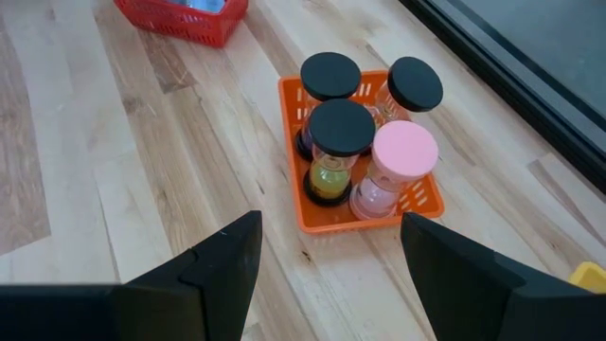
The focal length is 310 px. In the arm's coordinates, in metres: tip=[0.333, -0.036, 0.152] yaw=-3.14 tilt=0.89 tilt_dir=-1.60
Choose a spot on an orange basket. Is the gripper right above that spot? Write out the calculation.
Orange basket: at (320, 219)
Where the gripper would land: (307, 298)
Error right in the picture ~ 0.012 m
Error up in the picture ~ 0.067 m
Picture right, in the arm's axes = (cos(yaw), sin(yaw)) = (cos(-3.14), sin(-3.14)) = (-1.000, -0.002)
Picture up, in the arm's axes = (-sin(yaw), cos(yaw)) = (0.002, -1.000)
Move = error right * picture right + error up * picture up = 0.012 * (-1.000, -0.002) + 0.067 * (0.002, -1.000) = (-0.012, -0.067) m
Goal = tip + move = (0.333, -0.036) + (-0.012, -0.067) = (0.321, -0.103) m
Length of the move = sqrt((-0.012)**2 + (-0.067)**2) = 0.068 m
Lined up (within 0.02 m)? 0.068 >= 0.02, so no
